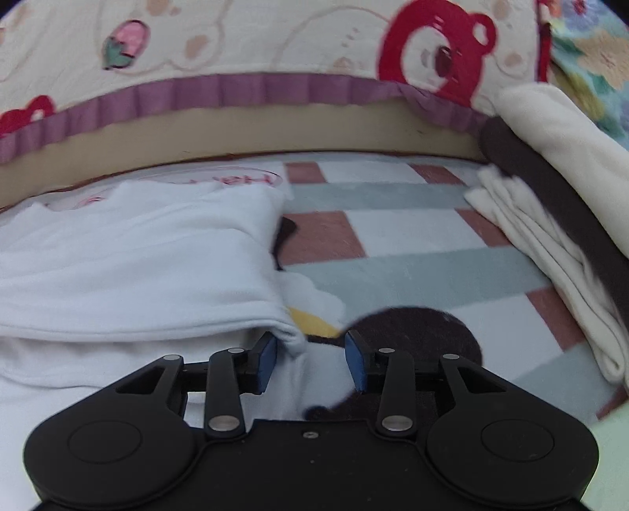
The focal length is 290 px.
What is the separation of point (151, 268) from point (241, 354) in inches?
4.09

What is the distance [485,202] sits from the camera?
295mm

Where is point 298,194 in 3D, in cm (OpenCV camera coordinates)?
(-1.2, -8.6, 30.5)

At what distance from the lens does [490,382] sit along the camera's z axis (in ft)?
0.24

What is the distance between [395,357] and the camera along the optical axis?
9.2 centimetres

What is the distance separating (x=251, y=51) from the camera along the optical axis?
11.16 inches

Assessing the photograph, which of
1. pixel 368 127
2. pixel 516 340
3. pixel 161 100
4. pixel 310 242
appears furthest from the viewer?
pixel 368 127

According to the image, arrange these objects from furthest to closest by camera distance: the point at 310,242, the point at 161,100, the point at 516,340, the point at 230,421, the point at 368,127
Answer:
the point at 368,127, the point at 161,100, the point at 310,242, the point at 516,340, the point at 230,421

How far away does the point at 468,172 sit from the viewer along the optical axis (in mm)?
396

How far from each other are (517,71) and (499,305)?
42.5 cm

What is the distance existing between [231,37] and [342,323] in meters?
0.35

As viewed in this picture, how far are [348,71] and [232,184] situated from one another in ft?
0.70

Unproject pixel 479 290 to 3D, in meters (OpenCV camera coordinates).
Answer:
(0.138, 0.012, 0.215)

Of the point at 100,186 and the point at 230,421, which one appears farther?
the point at 100,186

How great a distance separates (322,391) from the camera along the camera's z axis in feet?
0.50

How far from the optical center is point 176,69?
277mm

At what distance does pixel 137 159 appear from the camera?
346 millimetres

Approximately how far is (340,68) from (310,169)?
0.15 meters

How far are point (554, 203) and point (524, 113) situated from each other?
0.10 m

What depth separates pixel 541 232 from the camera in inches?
8.72

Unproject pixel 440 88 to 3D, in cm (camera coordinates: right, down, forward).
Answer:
(18.2, -26.3, 32.8)

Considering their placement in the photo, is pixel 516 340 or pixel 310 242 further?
pixel 310 242
